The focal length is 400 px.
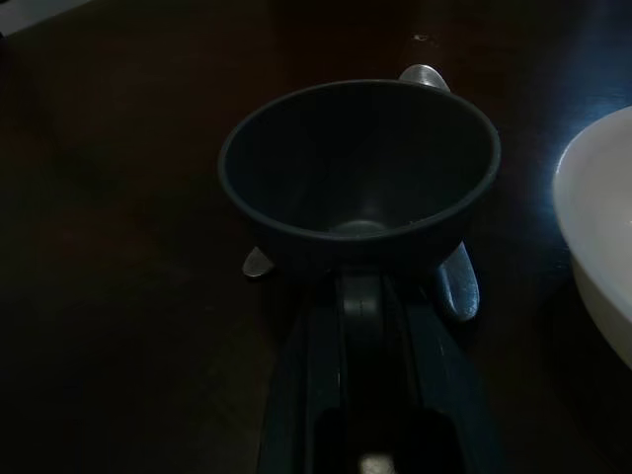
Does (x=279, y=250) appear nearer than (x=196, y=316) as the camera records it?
Yes

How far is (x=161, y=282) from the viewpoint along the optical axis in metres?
0.185

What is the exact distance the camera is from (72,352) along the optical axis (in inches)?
6.46

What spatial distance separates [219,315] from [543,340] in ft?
0.407

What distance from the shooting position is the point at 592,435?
0.390 feet

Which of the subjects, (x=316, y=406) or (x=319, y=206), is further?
(x=319, y=206)

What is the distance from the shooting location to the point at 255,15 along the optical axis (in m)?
0.476

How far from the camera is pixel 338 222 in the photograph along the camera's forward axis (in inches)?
7.04

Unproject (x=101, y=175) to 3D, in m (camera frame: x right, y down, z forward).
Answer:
(-0.140, -0.037, 0.259)

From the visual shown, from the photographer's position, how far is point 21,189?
25.8 centimetres

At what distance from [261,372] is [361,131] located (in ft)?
0.341

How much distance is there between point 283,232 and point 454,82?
0.814ft

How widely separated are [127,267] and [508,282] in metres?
0.173

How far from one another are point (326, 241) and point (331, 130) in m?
0.085

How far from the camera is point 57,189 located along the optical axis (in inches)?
9.96

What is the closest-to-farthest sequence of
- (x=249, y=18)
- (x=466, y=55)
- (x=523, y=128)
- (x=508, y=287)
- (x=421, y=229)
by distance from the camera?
1. (x=421, y=229)
2. (x=508, y=287)
3. (x=523, y=128)
4. (x=466, y=55)
5. (x=249, y=18)

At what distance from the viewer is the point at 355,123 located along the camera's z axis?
0.167 meters

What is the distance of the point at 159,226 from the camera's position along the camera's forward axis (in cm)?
21.5

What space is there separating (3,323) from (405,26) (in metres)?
0.395

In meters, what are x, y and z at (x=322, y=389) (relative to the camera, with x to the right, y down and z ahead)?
(0.001, 0.027, 0.069)

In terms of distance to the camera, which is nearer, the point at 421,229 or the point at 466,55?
the point at 421,229

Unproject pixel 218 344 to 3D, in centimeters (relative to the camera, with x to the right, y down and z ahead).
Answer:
(-3.8, 4.4, 15.8)

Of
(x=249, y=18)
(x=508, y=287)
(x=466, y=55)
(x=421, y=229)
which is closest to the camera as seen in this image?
(x=421, y=229)
